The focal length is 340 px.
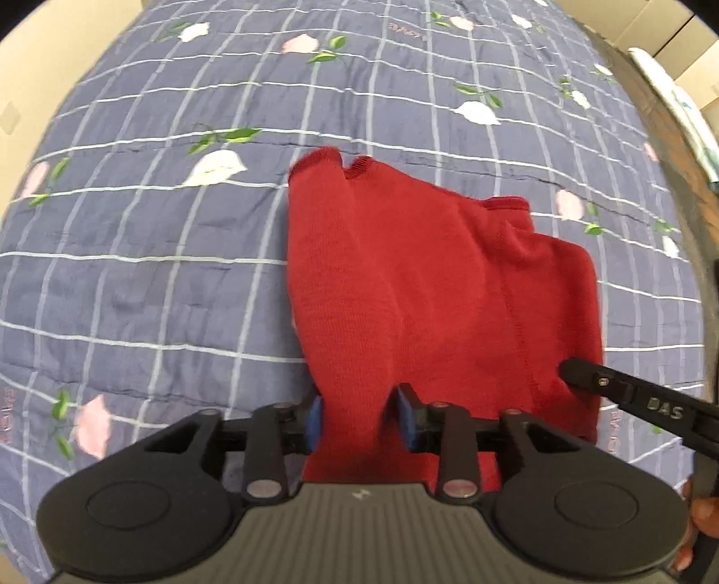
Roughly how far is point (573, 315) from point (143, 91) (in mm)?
475

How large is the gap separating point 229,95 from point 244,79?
0.029 metres

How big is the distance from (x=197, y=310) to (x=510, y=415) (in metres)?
0.211

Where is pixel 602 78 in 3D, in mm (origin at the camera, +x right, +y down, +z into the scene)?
(487, -474, 411)

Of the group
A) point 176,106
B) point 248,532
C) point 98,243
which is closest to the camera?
point 248,532

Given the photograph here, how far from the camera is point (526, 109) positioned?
32.8 cm

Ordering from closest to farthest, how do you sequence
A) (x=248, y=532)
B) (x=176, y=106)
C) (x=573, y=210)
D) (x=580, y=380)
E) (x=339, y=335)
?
(x=248, y=532) < (x=339, y=335) < (x=580, y=380) < (x=176, y=106) < (x=573, y=210)

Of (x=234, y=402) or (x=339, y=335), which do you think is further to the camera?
(x=234, y=402)

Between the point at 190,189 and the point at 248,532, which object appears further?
the point at 190,189

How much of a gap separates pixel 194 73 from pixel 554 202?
1.369 ft

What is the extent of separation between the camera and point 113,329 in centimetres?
20.4

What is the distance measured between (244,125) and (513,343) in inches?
11.50

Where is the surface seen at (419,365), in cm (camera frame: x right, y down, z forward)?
(3.3, 3.0, 18.9)

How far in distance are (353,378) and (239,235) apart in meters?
0.154

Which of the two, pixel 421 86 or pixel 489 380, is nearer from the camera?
pixel 489 380

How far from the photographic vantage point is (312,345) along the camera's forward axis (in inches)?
6.01

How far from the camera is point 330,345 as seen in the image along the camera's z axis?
0.494ft

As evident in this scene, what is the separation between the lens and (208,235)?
0.231 m

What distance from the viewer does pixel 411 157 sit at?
0.286 m

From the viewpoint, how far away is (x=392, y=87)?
11.94 inches

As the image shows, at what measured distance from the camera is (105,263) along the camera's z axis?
211 mm

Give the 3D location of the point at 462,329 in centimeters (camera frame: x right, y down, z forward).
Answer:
(6.4, 1.1, 20.7)

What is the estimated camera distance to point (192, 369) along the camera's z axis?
0.211 m
